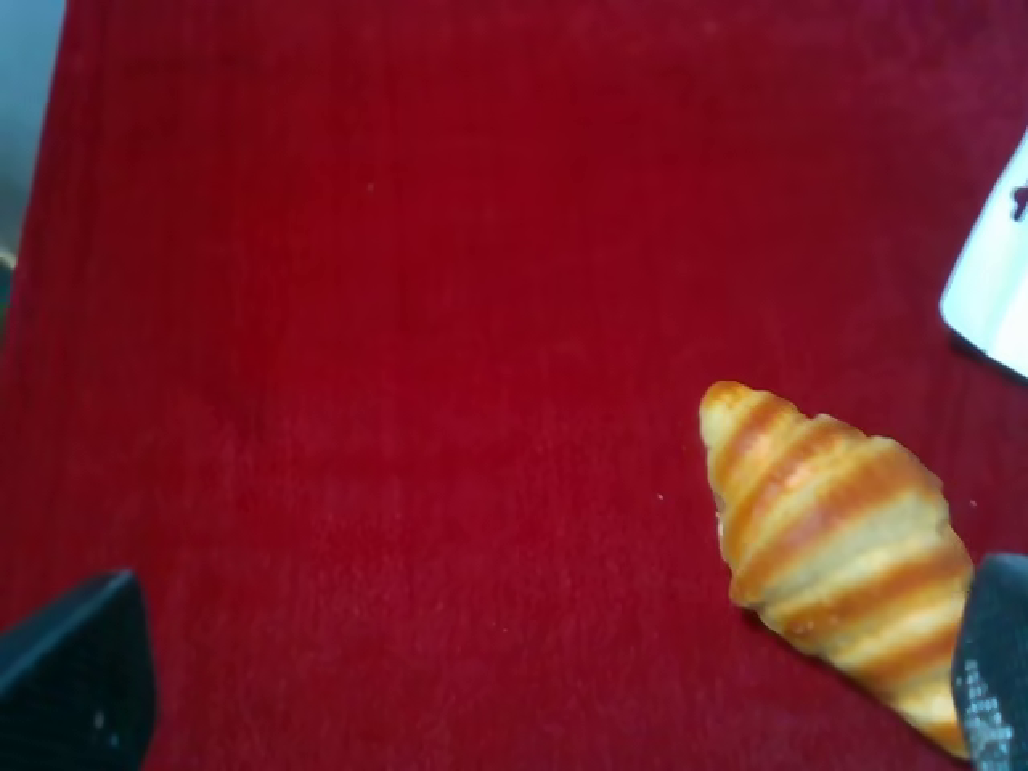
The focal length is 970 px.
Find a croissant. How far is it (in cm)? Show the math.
Location: (836, 546)
Edges: (790, 642), (916, 458)
Apparent span = sqrt((916 - 790)^2 + (642 - 458)^2) = 223 px
Actual span: about 7.8 cm
Depth = focal length * actual span / apparent span = 970 * 7.8 / 223 = 33.9 cm
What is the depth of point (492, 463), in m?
0.389
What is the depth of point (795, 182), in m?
0.435
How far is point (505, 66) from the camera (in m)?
0.467
